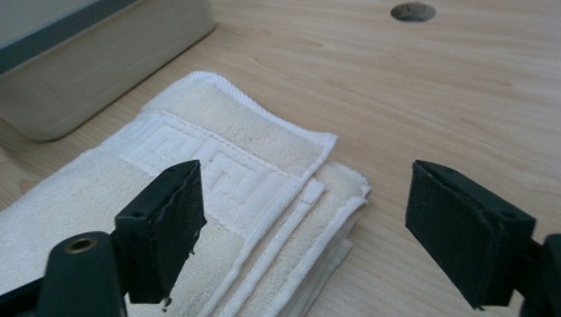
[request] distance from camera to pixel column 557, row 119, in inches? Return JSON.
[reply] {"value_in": 8.3}
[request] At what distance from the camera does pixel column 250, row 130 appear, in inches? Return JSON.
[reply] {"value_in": 7.1}
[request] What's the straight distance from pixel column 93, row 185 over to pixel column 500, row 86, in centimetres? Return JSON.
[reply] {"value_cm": 31.0}
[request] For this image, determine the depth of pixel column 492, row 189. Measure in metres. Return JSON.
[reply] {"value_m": 0.182}
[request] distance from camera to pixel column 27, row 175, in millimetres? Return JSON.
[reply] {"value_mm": 247}
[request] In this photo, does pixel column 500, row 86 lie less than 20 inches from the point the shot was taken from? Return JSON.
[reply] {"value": true}
